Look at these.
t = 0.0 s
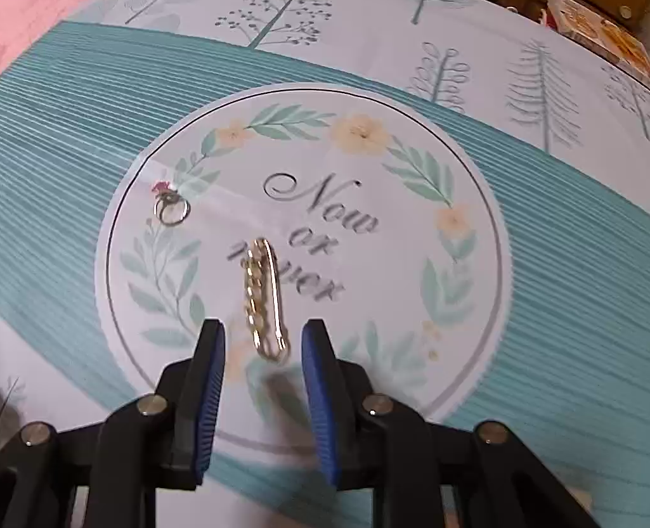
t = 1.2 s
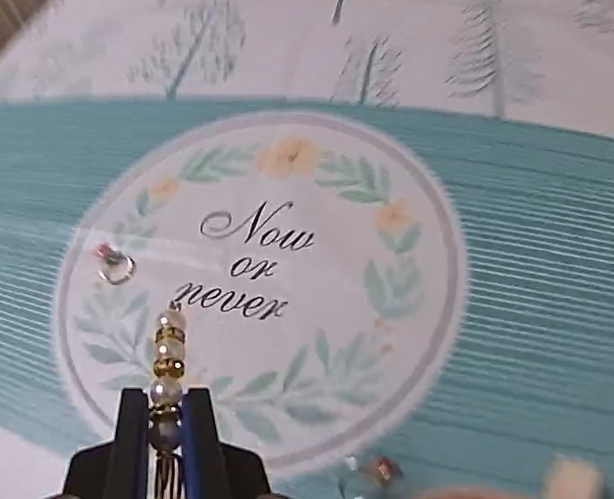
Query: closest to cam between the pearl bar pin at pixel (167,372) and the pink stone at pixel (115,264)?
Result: the pearl bar pin
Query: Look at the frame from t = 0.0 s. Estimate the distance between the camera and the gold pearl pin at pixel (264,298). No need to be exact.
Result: 17 centimeters
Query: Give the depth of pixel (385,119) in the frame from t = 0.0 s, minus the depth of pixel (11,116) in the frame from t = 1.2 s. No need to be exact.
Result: -15 centimeters
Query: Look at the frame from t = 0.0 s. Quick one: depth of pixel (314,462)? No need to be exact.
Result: 14 centimeters
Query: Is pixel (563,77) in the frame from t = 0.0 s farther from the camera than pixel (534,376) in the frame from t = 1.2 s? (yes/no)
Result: yes
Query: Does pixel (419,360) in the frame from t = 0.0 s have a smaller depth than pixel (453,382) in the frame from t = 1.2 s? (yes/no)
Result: yes
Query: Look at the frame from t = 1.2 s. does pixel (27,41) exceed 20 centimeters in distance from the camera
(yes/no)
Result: yes
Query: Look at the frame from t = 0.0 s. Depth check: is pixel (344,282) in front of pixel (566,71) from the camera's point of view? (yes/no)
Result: yes
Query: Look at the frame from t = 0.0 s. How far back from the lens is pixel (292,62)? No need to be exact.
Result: 23 centimeters
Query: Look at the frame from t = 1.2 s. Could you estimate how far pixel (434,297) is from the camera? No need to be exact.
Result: 23 centimeters
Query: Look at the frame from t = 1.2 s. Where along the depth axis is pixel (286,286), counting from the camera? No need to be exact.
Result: 24 centimeters
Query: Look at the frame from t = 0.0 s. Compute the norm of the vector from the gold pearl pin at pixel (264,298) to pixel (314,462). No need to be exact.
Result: 7 centimeters
